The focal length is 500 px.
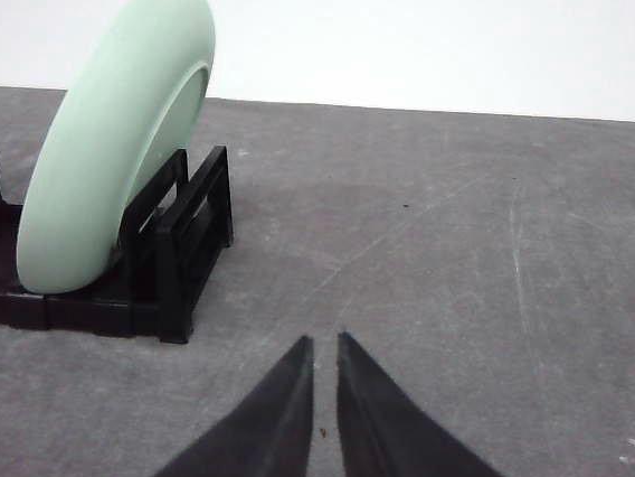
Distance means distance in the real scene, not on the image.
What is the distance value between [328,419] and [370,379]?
16.9 centimetres

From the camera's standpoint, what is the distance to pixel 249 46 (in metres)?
0.674

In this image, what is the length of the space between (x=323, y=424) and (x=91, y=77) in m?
0.191

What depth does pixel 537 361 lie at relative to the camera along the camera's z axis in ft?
0.971

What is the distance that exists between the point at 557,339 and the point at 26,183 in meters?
0.455

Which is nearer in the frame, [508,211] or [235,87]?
[508,211]

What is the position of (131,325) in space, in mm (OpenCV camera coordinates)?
(-108, 50, 298)

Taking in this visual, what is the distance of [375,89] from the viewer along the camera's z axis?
690 mm

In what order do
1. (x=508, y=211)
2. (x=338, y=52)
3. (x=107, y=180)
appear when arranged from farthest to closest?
(x=338, y=52), (x=508, y=211), (x=107, y=180)

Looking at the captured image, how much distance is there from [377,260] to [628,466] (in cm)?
19.6

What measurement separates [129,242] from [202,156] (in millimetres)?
276

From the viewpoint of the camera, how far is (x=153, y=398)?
265 mm

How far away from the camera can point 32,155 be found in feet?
1.709

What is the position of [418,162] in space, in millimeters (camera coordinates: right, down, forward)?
(109, -81, 539)

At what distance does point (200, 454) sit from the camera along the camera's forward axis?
0.075 m

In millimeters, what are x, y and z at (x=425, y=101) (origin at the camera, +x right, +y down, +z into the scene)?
(149, -189, 693)

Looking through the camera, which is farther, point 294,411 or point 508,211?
point 508,211

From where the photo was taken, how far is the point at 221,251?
0.382m

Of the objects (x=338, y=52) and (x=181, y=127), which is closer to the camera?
(x=181, y=127)

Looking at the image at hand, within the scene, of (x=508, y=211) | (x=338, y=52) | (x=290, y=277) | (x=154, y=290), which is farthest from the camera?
(x=338, y=52)

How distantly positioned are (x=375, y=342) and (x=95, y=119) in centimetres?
19.3

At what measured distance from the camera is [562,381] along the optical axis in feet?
0.931

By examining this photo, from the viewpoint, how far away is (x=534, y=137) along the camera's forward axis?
0.618 metres
